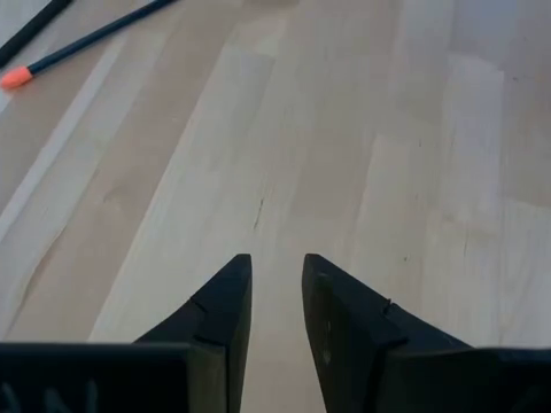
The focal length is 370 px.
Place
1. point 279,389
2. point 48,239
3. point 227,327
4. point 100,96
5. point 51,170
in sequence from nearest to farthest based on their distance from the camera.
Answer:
point 227,327 < point 279,389 < point 48,239 < point 51,170 < point 100,96

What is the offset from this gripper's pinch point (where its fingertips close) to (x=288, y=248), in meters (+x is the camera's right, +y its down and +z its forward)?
(0.008, 0.008, 0.140)

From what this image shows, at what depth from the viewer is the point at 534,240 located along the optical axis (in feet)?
0.884

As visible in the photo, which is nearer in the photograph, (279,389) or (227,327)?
(227,327)

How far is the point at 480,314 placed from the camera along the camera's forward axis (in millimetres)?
244

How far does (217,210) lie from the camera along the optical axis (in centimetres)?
25.6

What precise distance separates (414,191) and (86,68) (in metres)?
0.278

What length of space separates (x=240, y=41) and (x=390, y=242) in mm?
210

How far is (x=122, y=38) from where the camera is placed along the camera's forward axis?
31.3 cm

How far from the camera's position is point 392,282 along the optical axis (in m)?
0.247

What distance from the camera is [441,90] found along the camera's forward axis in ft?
1.044

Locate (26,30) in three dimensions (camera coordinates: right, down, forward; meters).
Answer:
(-0.214, -0.152, 0.301)

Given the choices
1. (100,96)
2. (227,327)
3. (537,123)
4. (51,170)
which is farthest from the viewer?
(537,123)

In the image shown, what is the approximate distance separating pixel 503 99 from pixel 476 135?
4.8cm

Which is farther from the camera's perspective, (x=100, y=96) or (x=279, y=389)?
(x=100, y=96)

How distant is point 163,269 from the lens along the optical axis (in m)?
0.236

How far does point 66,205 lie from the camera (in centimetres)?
24.7

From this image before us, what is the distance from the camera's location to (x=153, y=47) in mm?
312

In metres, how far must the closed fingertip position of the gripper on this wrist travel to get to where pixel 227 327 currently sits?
0.047

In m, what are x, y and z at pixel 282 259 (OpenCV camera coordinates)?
(0.004, 0.035, 0.246)

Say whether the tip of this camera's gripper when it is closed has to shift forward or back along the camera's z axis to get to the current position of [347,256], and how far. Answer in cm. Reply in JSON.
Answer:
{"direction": "forward", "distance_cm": 14.2}

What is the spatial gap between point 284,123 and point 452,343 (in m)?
0.246

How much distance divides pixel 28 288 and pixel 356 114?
0.871 feet

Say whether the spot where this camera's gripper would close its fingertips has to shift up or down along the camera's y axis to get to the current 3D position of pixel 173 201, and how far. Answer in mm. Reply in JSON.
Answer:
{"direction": "up", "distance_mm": 24}

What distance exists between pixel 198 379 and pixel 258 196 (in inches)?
8.82

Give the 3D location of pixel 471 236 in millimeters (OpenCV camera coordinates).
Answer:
(134, 21, 266)

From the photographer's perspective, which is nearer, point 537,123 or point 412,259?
point 412,259
